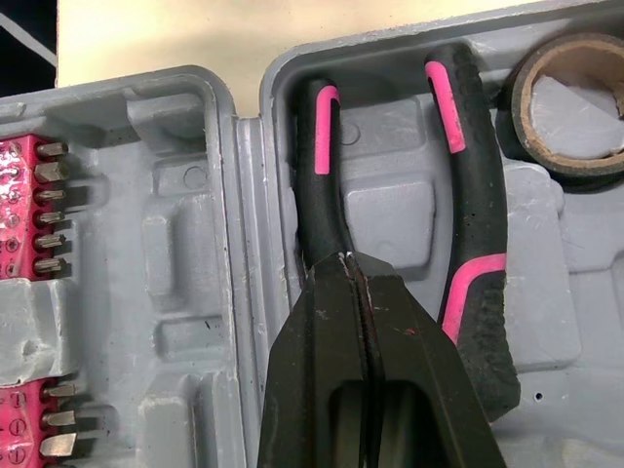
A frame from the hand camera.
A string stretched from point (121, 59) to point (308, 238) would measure 9.4 cm.
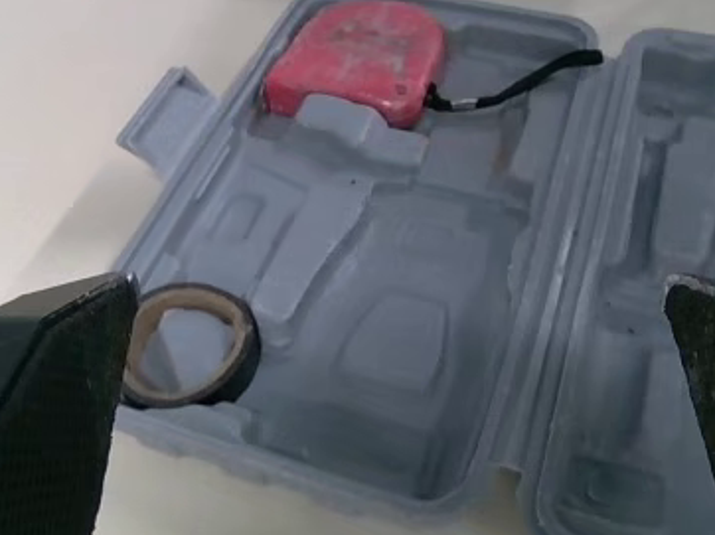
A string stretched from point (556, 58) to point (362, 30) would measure 7.4 cm.
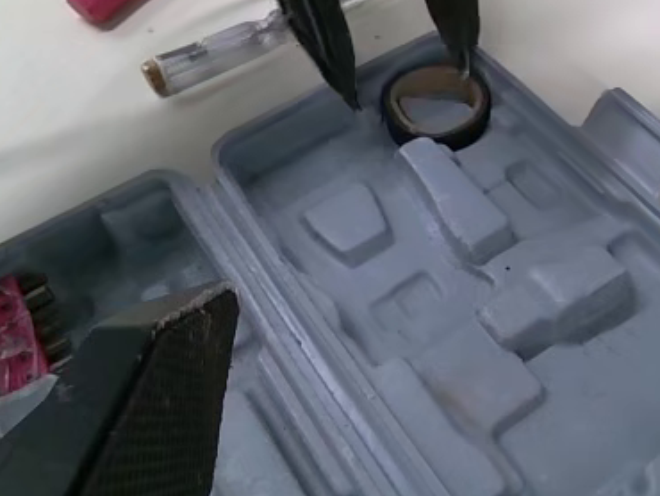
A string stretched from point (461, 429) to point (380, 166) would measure 11.1 cm.
